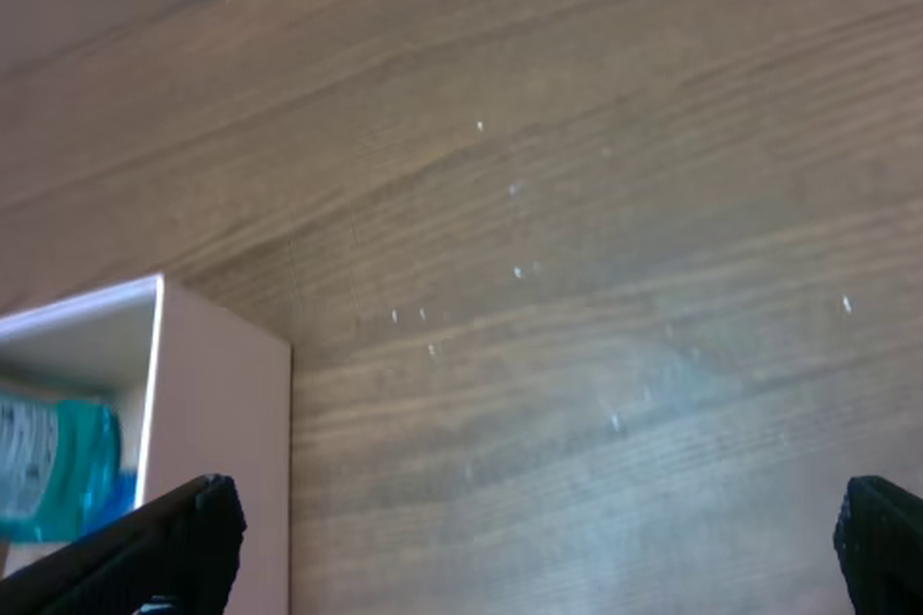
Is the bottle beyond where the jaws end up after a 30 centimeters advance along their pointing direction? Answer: no
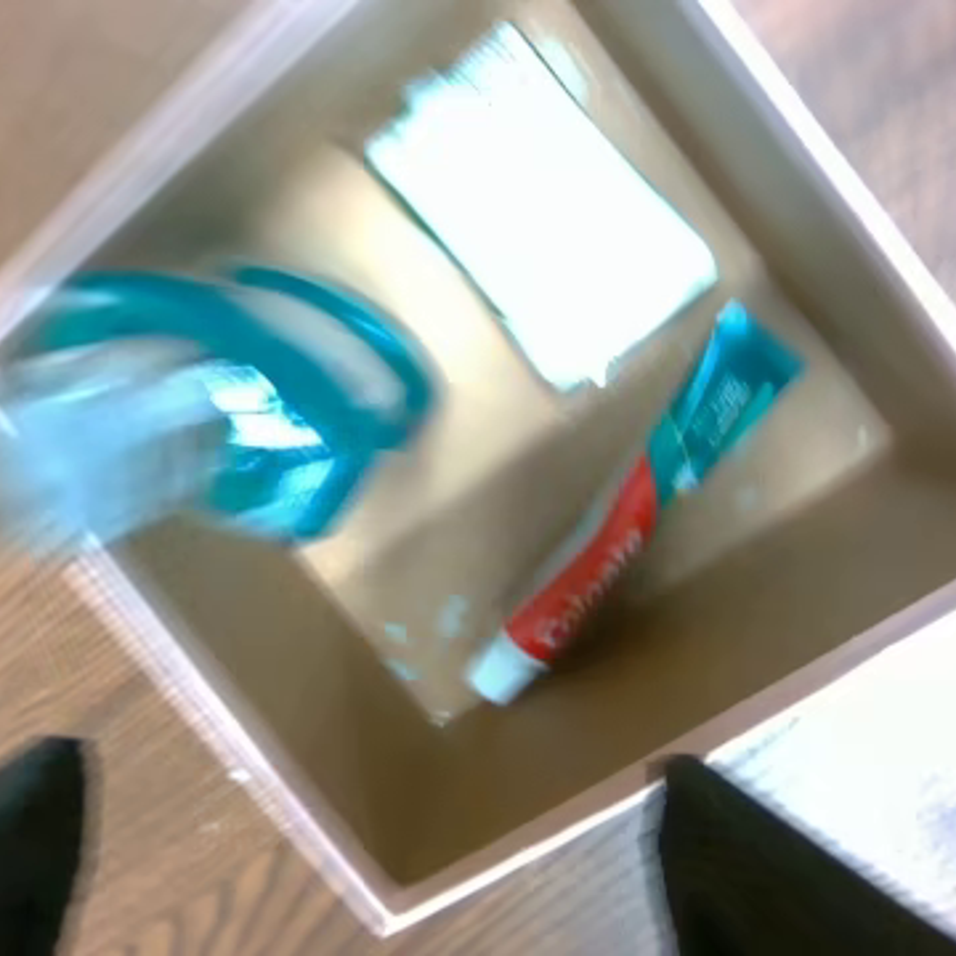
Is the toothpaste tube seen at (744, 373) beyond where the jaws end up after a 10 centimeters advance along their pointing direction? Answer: yes
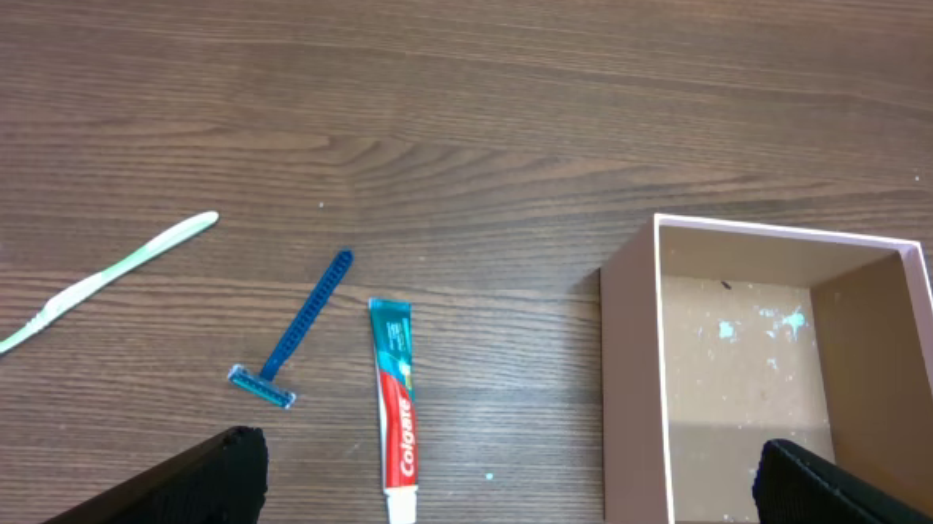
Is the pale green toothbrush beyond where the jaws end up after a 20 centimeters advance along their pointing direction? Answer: yes
